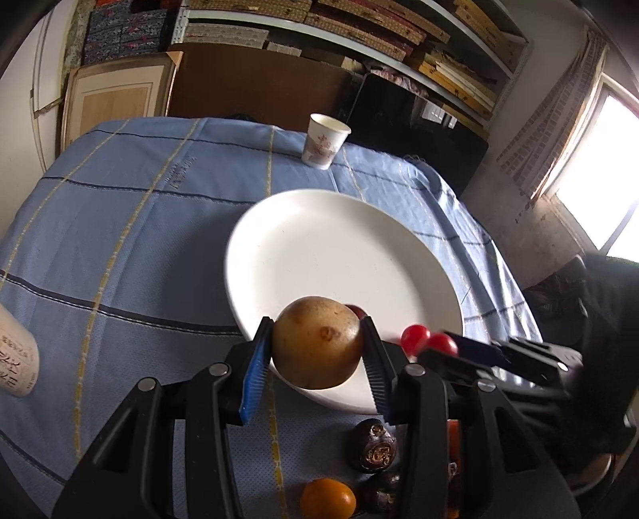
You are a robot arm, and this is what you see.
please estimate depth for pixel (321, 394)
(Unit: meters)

0.14

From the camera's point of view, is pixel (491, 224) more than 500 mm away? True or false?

True.

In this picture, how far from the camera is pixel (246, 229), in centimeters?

22

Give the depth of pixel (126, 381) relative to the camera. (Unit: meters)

0.13

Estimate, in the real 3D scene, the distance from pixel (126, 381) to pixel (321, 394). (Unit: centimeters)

15

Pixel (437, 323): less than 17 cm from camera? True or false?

False.

